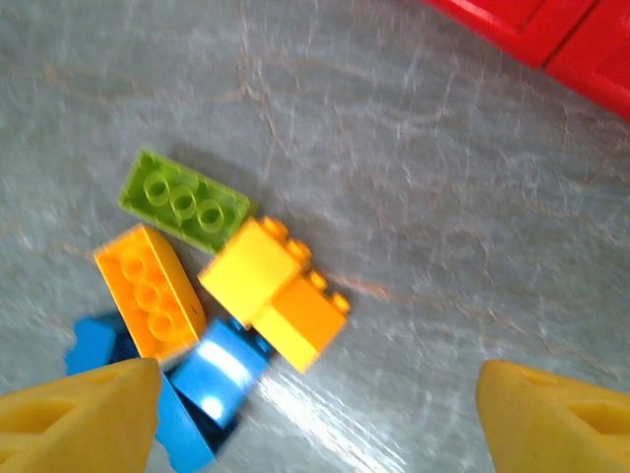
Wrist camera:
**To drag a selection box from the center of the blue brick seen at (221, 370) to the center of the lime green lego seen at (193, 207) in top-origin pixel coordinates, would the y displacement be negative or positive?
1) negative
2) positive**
1)

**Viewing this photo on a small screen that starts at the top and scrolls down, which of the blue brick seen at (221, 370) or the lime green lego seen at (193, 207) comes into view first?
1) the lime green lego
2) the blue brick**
1)

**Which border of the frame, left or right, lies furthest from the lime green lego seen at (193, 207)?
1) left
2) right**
2)

